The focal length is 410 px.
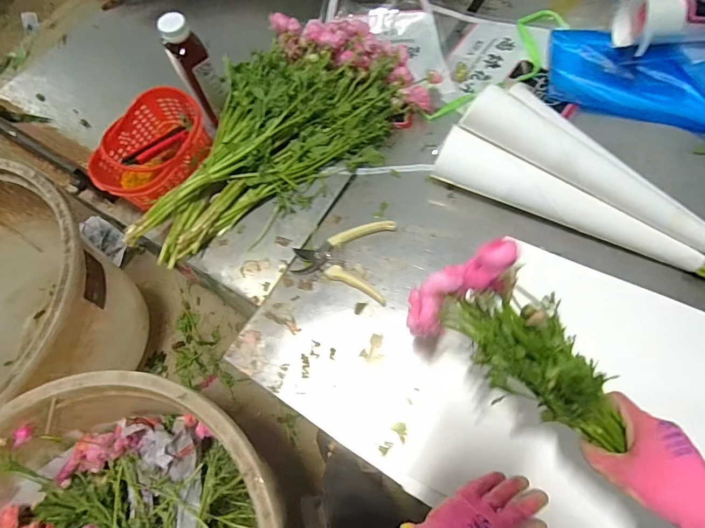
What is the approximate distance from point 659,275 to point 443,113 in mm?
430

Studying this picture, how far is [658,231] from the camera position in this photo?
0.588 metres

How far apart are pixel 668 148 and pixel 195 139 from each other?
777mm

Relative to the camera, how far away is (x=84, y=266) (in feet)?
3.379

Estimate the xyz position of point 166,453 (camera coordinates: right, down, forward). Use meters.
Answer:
(-0.391, 0.399, 0.872)

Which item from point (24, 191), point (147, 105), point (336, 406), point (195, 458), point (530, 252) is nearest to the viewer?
point (336, 406)

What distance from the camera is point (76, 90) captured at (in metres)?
0.832

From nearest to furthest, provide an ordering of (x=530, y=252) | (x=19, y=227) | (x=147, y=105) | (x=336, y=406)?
(x=336, y=406), (x=530, y=252), (x=147, y=105), (x=19, y=227)

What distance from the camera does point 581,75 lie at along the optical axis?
0.767 meters

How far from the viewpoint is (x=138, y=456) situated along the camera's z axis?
979 mm

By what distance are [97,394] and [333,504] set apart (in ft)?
1.968

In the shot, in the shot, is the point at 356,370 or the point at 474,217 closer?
the point at 356,370

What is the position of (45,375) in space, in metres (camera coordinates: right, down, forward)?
(-0.686, 0.250, 0.924)

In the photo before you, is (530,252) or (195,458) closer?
(530,252)

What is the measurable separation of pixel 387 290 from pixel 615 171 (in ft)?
1.179

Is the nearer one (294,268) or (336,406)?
(336,406)

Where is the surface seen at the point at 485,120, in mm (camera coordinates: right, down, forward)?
(194, -208, 601)

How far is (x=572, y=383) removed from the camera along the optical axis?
0.355 metres

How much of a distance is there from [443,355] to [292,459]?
88.7 cm

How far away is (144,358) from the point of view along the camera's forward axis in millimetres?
1413

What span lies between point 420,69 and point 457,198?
31.1 centimetres

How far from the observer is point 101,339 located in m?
1.129

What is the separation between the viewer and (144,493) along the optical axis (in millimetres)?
944
